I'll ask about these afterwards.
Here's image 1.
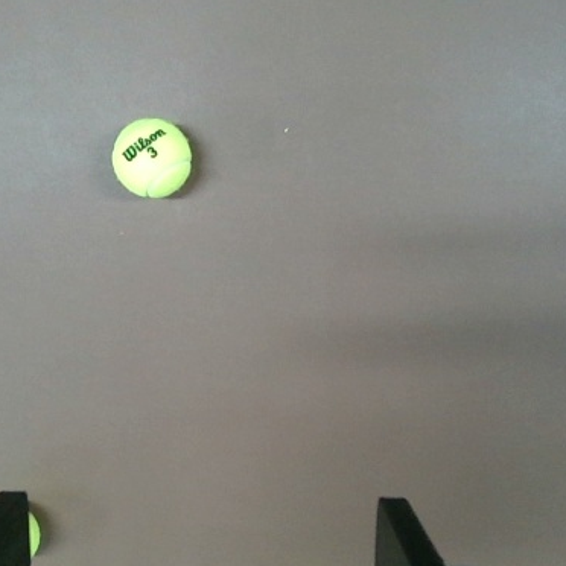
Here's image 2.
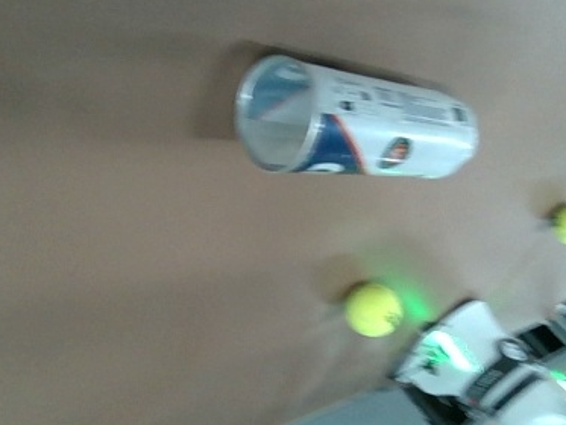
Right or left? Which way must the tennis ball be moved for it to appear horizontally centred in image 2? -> Left
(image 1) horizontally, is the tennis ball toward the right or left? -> Left
